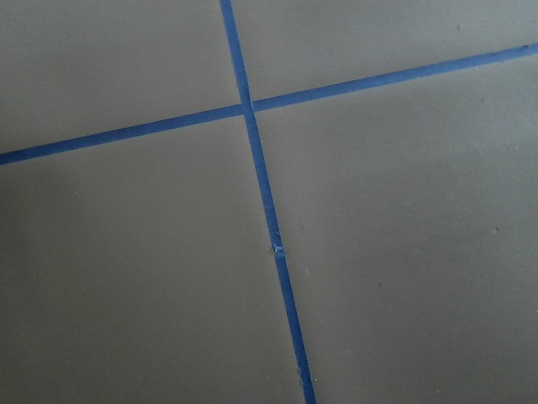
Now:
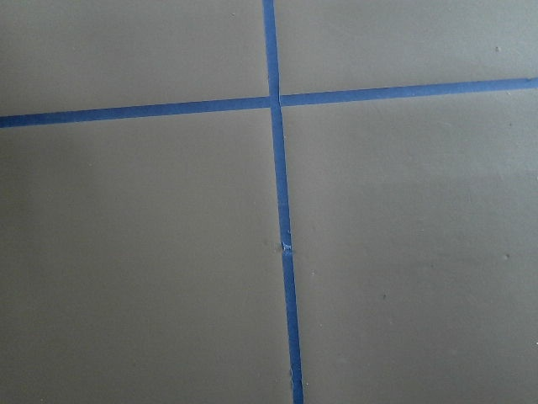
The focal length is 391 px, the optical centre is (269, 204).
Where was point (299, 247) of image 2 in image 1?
[290, 246]
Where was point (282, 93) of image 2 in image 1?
[253, 99]
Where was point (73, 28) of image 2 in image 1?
[41, 62]
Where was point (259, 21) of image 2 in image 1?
[221, 31]
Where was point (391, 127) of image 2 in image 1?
[365, 118]
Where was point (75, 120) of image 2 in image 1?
[54, 152]
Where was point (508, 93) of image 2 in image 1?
[476, 69]
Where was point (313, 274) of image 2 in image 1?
[308, 272]
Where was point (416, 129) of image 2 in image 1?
[390, 116]
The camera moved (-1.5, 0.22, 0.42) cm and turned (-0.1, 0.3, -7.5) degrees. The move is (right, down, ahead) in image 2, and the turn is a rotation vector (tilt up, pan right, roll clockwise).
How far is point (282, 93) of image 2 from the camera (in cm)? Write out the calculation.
In image 1: (253, 99)
Lens distortion: small
With the camera's turn undone = (253, 99) rotated by (0.1, -0.3, 7.5) degrees = (265, 97)
Shift in x = 265 − 282 = -17 px
Pixels from centre = 265 − 269 = -4 px
Depth = (focal length × move right − pixels from centre × move ahead) / shift = (391 × (-1.5) − (-4) × 0.42) / (-17) = (-586.5 − (-1.68)) / (-17) = -584.82 / (-17) = 34.4 cm
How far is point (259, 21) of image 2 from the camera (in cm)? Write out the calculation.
In image 1: (221, 31)
Lens distortion: small
With the camera's turn undone = (221, 31) rotated by (0.1, -0.3, 7.5) degrees = (242, 25)
Shift in x = 242 − 259 = -17 px
Pixels from centre = 242 − 269 = -27 px
Depth = (focal length × move right − pixels from centre × move ahead) / shift = (391 × (-1.5) − (-27) × 0.42) / (-17) = (-586.5 − (-11.34)) / (-17) = -575.16 / (-17) = 33.8 cm
